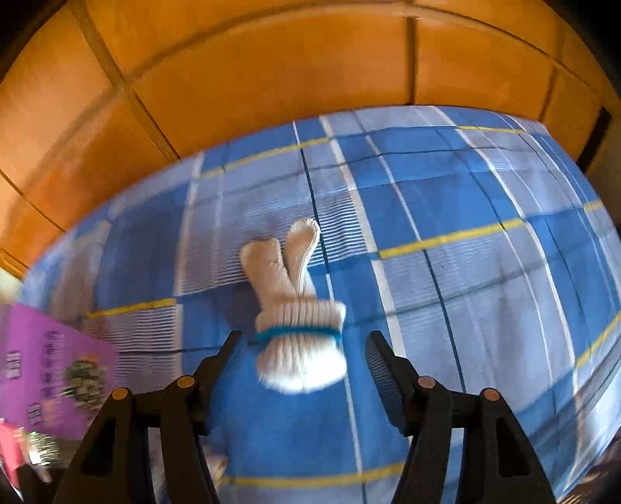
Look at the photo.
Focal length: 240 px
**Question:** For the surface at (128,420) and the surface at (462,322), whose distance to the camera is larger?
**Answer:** surface at (462,322)

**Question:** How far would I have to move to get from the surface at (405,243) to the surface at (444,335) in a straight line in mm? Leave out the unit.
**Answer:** 76

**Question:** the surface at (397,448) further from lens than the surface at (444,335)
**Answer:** no

